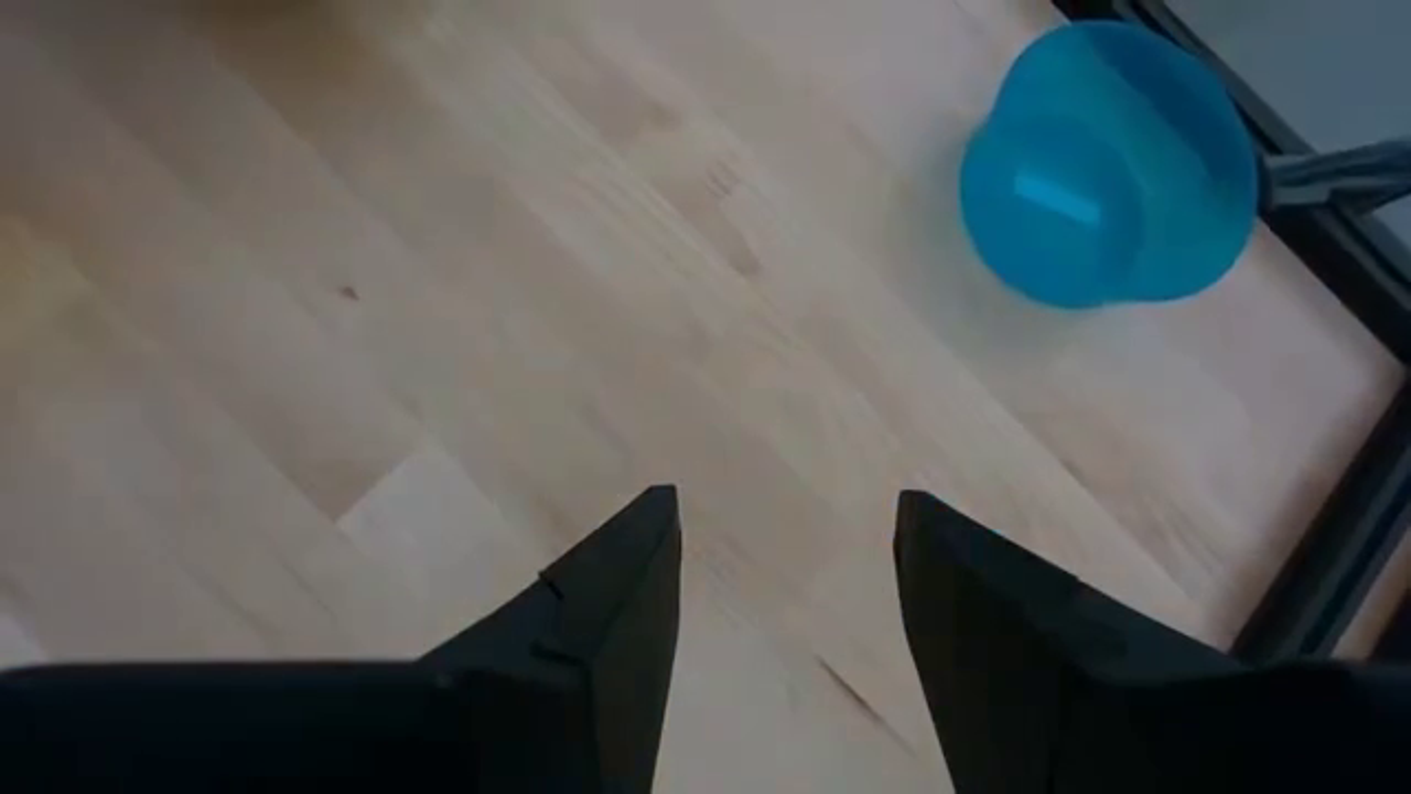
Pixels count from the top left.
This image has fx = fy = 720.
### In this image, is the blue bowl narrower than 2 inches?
no

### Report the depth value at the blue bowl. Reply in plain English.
About 12.9 inches from the camera.

